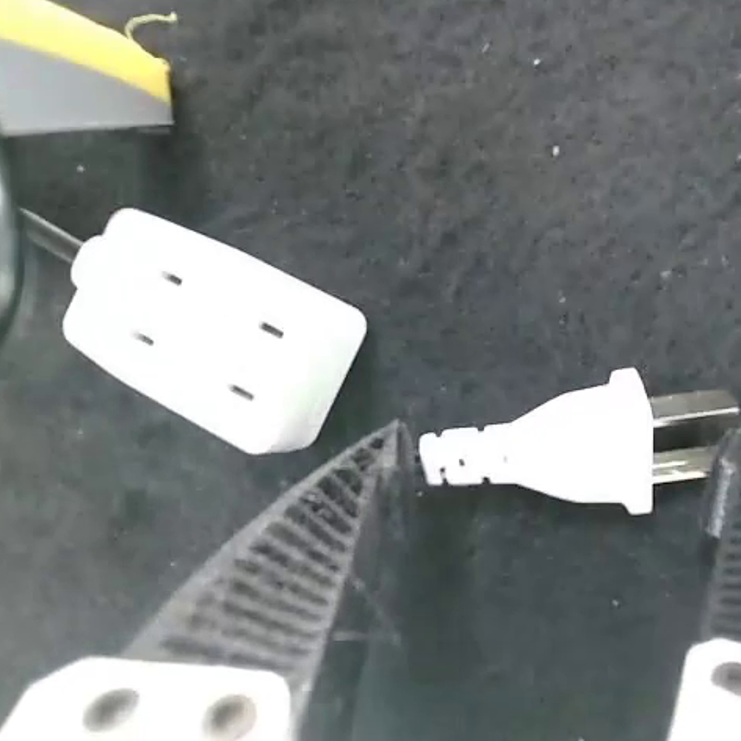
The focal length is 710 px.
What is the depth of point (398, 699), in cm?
13.4
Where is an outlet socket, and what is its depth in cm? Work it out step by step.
Location: (218, 348)
Edge pixels: (73, 268), (336, 397)
Size in pixels = sqrt((336 - 73)**2 + (397 - 268)**2) = 293 px
Real size ~ 5.3 cm
Distance from the camera = focal length * real size / size in pixels = 710 * 5.3 / 293 = 12.8 cm
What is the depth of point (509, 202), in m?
0.13
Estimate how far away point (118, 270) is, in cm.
12.7
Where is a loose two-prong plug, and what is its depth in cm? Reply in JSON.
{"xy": [602, 439], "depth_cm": 11.8}
